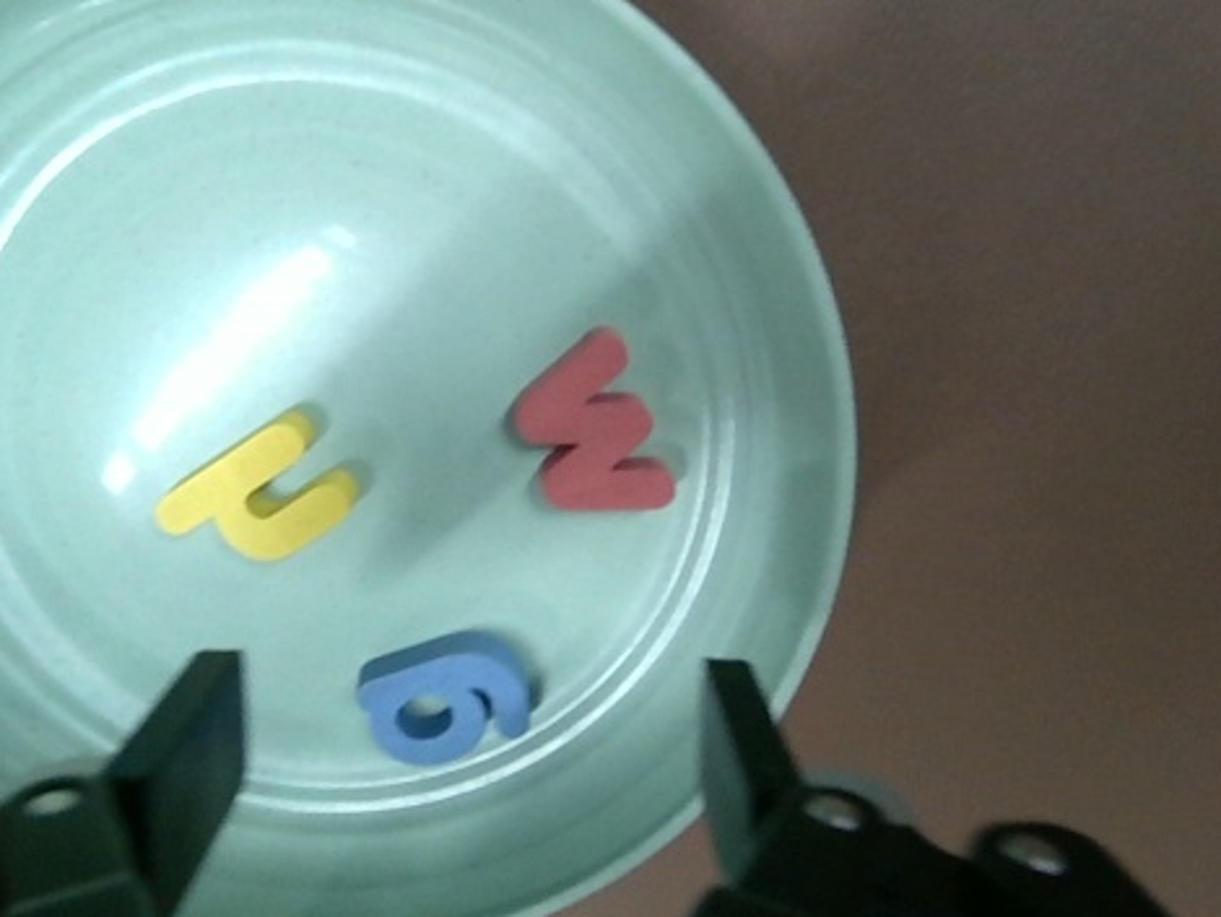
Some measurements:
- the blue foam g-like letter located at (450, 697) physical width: 2.5 centimetres.
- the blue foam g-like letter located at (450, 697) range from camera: 20.4 centimetres.
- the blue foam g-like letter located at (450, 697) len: 3.5 centimetres.
